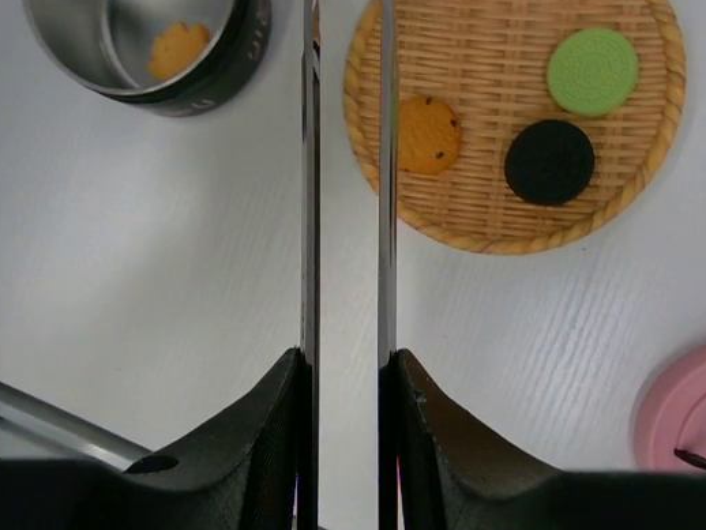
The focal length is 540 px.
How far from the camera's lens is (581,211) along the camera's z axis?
0.286 meters

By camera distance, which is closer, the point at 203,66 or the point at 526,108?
the point at 203,66

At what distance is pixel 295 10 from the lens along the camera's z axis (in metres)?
0.324

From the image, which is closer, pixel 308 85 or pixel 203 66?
pixel 203 66

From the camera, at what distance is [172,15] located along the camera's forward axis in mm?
332

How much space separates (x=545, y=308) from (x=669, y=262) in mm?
72

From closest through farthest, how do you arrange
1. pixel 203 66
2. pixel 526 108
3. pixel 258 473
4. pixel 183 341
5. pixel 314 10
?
pixel 258 473, pixel 203 66, pixel 526 108, pixel 314 10, pixel 183 341

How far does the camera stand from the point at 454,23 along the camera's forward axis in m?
0.296

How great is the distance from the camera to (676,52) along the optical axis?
271mm

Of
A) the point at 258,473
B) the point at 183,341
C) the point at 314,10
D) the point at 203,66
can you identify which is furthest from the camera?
the point at 183,341

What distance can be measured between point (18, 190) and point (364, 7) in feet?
0.840

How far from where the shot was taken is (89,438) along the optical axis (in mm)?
363

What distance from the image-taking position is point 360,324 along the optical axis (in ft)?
1.075

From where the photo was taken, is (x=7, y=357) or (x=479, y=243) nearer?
(x=479, y=243)

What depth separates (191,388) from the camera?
1.143 feet

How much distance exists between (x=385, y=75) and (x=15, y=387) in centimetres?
32.5

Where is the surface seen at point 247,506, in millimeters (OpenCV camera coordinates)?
(-13, 30, 64)

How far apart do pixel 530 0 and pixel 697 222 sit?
6.01 inches

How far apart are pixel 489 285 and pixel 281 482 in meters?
0.243

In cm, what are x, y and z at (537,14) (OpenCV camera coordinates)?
(10.0, -13.6, 29.0)

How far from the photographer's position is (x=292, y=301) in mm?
334

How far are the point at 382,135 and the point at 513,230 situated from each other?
89mm

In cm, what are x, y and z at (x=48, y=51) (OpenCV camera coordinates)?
(-15.9, -11.1, 28.2)
